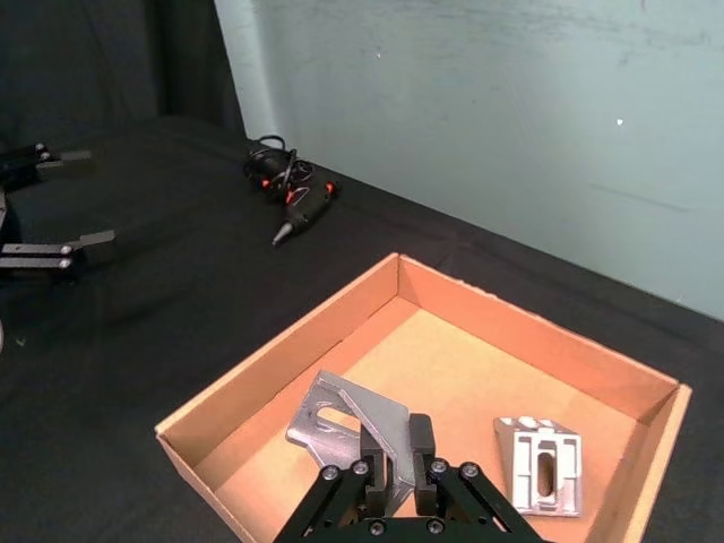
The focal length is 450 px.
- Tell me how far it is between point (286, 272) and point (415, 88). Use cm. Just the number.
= 49.2
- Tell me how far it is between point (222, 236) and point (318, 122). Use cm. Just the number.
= 58.9
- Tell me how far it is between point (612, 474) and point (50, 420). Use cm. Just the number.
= 33.4
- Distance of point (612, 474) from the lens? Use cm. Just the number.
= 24.2
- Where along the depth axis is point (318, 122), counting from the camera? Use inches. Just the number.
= 37.4
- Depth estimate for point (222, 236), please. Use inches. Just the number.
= 17.2
